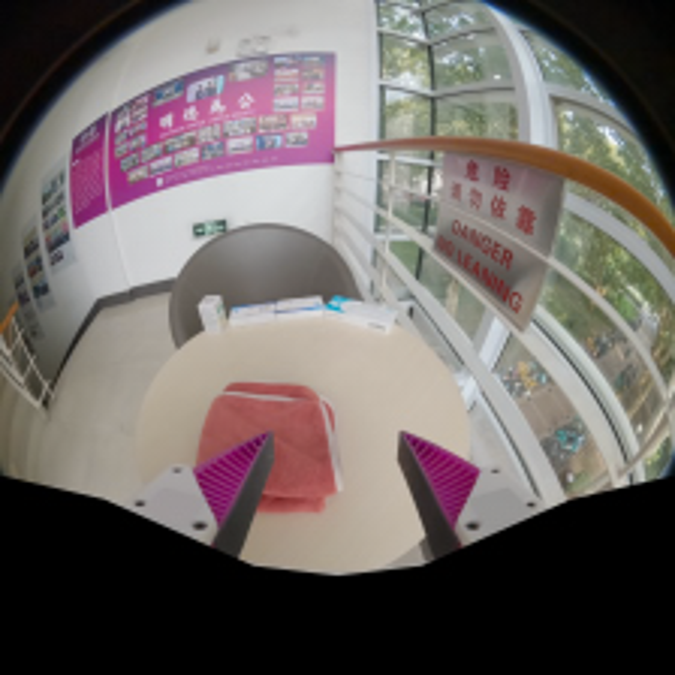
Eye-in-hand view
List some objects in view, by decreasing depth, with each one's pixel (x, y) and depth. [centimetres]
1. green exit sign: [200, 230]; 201.5 cm
2. gray chair: [260, 263]; 112.6 cm
3. white small box: [308, 305]; 61.4 cm
4. white small box: [260, 311]; 59.4 cm
5. white small box: [375, 317]; 57.4 cm
6. white flat box: [384, 326]; 56.5 cm
7. white small box: [212, 311]; 53.2 cm
8. red towel: [302, 423]; 33.2 cm

